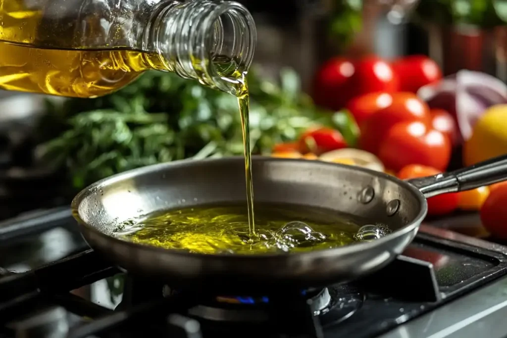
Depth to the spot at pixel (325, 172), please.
approx. 75.7 cm
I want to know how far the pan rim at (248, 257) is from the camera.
approx. 58.4 cm
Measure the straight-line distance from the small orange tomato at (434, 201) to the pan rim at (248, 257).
approx. 29.9 cm
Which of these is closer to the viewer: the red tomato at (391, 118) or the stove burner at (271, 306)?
the stove burner
